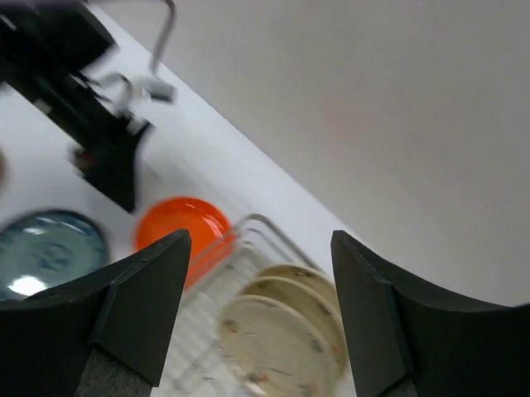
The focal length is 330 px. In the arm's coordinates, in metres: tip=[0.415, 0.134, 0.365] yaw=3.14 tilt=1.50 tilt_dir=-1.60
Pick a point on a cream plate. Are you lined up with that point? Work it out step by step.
Cream plate: at (310, 277)
Spot straight below the gripper: (174, 357)
Offset right in the picture ≈ 0.119 m
Offset up in the picture ≈ 0.066 m
Picture right, in the arm's axes = (cos(yaw), sin(yaw)) = (cos(3.14), sin(3.14)) = (-1.000, 0.002)
Picture up, in the arm's axes = (-sin(yaw), cos(yaw)) = (-0.002, -1.000)
Move = offset right * picture right + offset up * picture up = 0.119 * (-1.000, 0.002) + 0.066 * (-0.002, -1.000) = (-0.119, -0.066) m
Goal = tip + move = (0.415, 0.134) + (-0.119, -0.066) = (0.296, 0.068) m
Distance to move = sqrt((-0.119)^2 + (-0.066)^2) = 0.136 m
Lined up (within 0.02 m)? 0.136 >= 0.02, so no
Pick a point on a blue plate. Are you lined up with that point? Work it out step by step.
Blue plate: at (54, 247)
Spot straight below the gripper: (174, 357)
Offset right in the picture ≈ -0.184 m
Offset up in the picture ≈ 0.127 m
Picture right, in the arm's axes = (cos(yaw), sin(yaw)) = (cos(3.14), sin(3.14)) = (-1.000, 0.002)
Picture up, in the arm's axes = (-sin(yaw), cos(yaw)) = (-0.002, -1.000)
Move = offset right * picture right + offset up * picture up = -0.184 * (-1.000, 0.002) + 0.127 * (-0.002, -1.000) = (0.184, -0.127) m
Goal = tip + move = (0.415, 0.134) + (0.184, -0.127) = (0.599, 0.007) m
Distance to move = sqrt(0.184^2 + (-0.127)^2) = 0.224 m
Lined up (within 0.02 m)? 0.224 >= 0.02, so no
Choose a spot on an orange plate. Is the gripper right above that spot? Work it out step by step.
Orange plate: at (207, 223)
Spot straight below the gripper: (174, 357)
Offset right in the picture ≈ 0.018 m
Offset up in the picture ≈ 0.203 m
Picture right, in the arm's axes = (cos(yaw), sin(yaw)) = (cos(3.14), sin(3.14)) = (-1.000, 0.002)
Picture up, in the arm's axes = (-sin(yaw), cos(yaw)) = (-0.002, -1.000)
Move = offset right * picture right + offset up * picture up = 0.018 * (-1.000, 0.002) + 0.203 * (-0.002, -1.000) = (-0.018, -0.203) m
Goal = tip + move = (0.415, 0.134) + (-0.018, -0.203) = (0.397, -0.069) m
Distance to move = sqrt((-0.018)^2 + (-0.203)^2) = 0.204 m
Lined up (within 0.02 m)? 0.204 >= 0.02, so no
